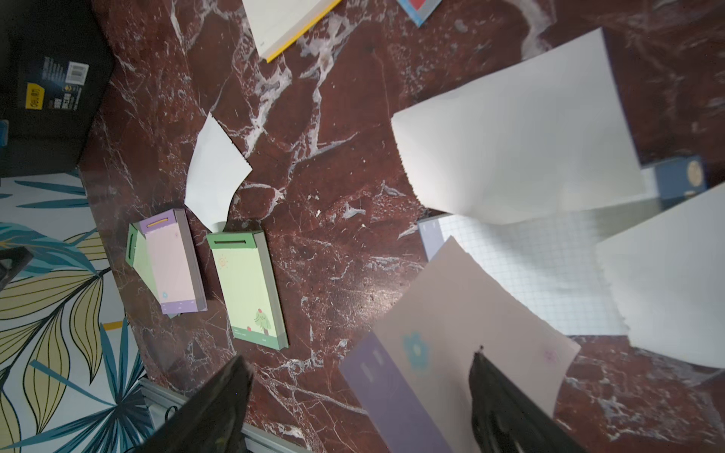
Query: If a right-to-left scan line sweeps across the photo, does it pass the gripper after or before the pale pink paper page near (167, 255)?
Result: Before
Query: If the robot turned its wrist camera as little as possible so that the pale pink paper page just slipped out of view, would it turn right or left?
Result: Right
